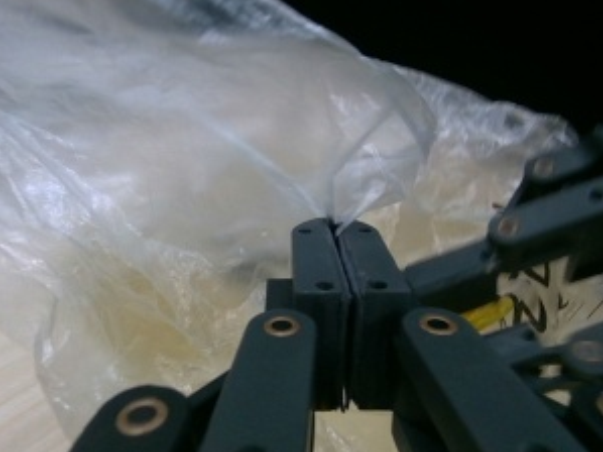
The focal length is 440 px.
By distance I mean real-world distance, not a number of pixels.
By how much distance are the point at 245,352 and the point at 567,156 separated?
85 mm

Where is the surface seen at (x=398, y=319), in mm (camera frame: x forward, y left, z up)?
(81, -18, -17)

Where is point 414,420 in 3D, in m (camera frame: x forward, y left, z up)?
(0.074, -0.019, -0.033)

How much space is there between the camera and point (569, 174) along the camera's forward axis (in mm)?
97

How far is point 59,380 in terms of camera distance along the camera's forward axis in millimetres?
228

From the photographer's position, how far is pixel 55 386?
228 millimetres

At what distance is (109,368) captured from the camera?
0.225m

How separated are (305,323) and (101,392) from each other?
0.198 meters

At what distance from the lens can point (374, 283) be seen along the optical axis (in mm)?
84

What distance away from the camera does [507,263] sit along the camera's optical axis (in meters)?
0.095

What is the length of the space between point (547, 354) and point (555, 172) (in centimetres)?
4.2

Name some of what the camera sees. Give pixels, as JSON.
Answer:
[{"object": "bag", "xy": [119, 154]}]

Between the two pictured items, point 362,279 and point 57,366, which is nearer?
point 362,279

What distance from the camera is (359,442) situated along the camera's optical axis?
251 mm

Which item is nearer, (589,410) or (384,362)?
(589,410)

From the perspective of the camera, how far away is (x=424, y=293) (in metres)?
0.093

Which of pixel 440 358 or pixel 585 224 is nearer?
pixel 440 358
